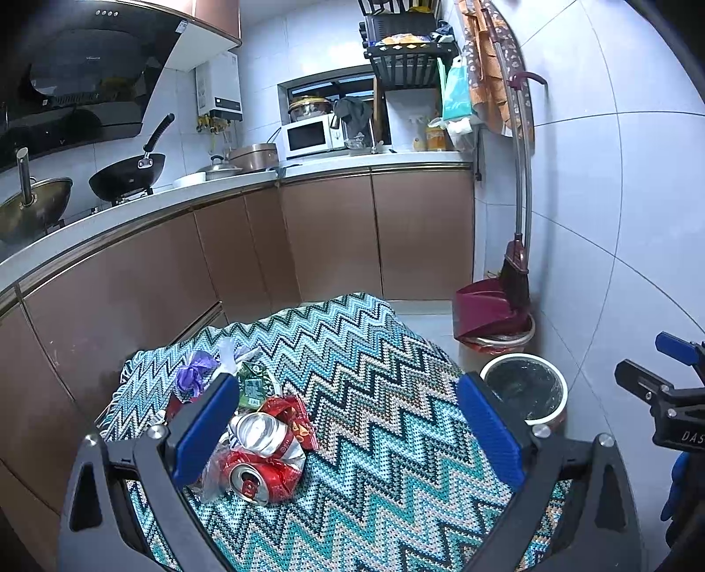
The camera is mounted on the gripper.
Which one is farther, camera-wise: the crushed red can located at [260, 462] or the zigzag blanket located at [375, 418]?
From the camera's viewpoint, the farther of the crushed red can located at [260, 462] and the zigzag blanket located at [375, 418] is the zigzag blanket.

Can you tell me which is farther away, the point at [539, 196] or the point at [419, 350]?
Checking the point at [539, 196] against the point at [419, 350], the farther from the camera turns out to be the point at [539, 196].

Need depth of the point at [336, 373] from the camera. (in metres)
The point at [336, 373] is at a depth of 0.397 m.

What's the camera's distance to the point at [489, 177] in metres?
Measured from the camera, the point at [489, 177] is 0.831 m away.

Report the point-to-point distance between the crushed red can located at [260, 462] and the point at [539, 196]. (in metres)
In the real scene, the crushed red can located at [260, 462] and the point at [539, 196] are separated by 0.967 m, point to point.

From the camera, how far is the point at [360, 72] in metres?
The distance from the camera to the point at [360, 72] is 1.370 m.

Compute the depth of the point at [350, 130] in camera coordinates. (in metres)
Relative to the camera, the point at [350, 130] sits at a depth of 1.354 m.

